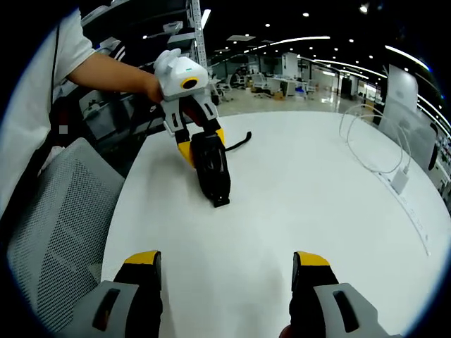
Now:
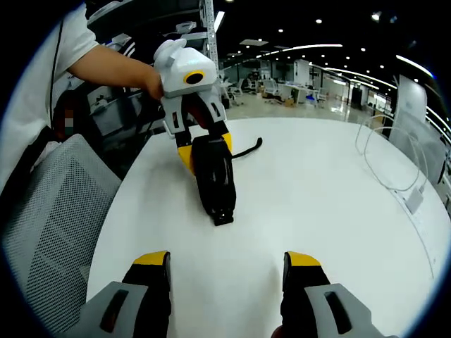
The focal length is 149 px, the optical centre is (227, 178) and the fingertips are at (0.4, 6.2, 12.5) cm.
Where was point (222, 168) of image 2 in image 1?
[218, 157]
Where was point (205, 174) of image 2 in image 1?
[204, 164]
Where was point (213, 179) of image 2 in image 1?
[211, 167]
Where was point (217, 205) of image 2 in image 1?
[215, 190]
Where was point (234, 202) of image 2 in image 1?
[229, 187]
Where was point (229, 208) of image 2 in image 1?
[225, 193]
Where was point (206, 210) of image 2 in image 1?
[205, 195]
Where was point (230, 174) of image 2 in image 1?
[225, 162]
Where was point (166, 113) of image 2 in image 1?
[166, 114]
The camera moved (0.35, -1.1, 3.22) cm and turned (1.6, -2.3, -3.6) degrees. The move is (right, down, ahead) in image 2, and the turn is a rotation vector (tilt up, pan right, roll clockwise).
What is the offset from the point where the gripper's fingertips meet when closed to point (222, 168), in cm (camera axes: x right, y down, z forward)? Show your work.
In image 1: (218, 157)
Lens distortion: small
Corrected for the turn = (218, 157) rotated by (-1.6, 2.3, 3.6) degrees = (225, 161)
Disparity in y = 161 − 168 = -7 px, too small to triangulate
Depth by eye ≈ 17.2 cm
Right of the camera = (x − centre x) × depth ÷ focal length = (222 − 227) × 17.2 ÷ 149 = -0.6 cm
Down from the camera = (y − centre y) × depth ÷ focal length = (168 − 178) × 17.2 ÷ 149 = -1.2 cm
From the fingertips = (right, down, depth) − fingertips = (-0.6, -1.2, 17.2) − (0.4, 6.2, 12.5) = (-1.0, -7.4, 4.7) cm
Is that point where the fingertips would close? no
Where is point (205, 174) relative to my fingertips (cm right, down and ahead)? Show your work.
In image 1: (204, 164)
Lens distortion: small
Corrected for the turn = (204, 164) rotated by (-1.6, 2.3, 3.6) degrees = (211, 167)
Disparity in y = 167 − 174 = -7 px, too small to triangulate
Depth by eye ≈ 17.4 cm
Right of the camera = (x − centre x) × depth ÷ focal length = (205 − 227) × 17.4 ÷ 149 = -2.6 cm
Down from the camera = (y − centre y) × depth ÷ focal length = (174 − 178) × 17.4 ÷ 149 = -0.5 cm
From the fingertips = (right, down, depth) − fingertips = (-2.6, -0.5, 17.4) − (0.4, 6.2, 12.5) = (-3.0, -6.7, 4.9) cm
Is that point where the fingertips would close? no
